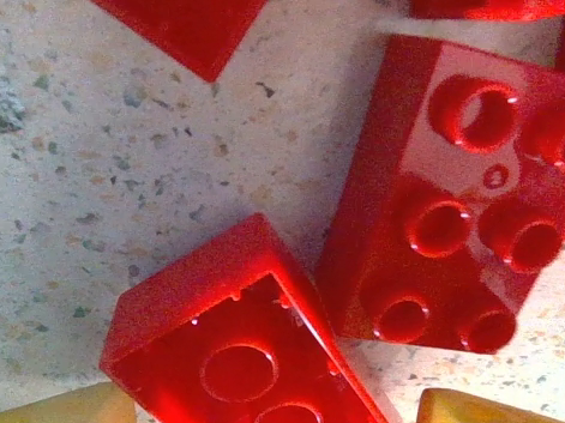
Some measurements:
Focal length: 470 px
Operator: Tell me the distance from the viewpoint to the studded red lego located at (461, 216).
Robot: 6.9 cm.
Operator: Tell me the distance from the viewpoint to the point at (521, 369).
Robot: 11.4 cm.
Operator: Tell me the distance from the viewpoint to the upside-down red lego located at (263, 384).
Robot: 7.6 cm.
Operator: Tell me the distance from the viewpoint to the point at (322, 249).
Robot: 9.3 cm.
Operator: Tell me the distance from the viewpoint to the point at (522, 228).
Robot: 7.0 cm.
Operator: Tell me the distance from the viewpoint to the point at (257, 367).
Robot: 7.7 cm.
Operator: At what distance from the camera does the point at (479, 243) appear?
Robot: 7.4 cm.
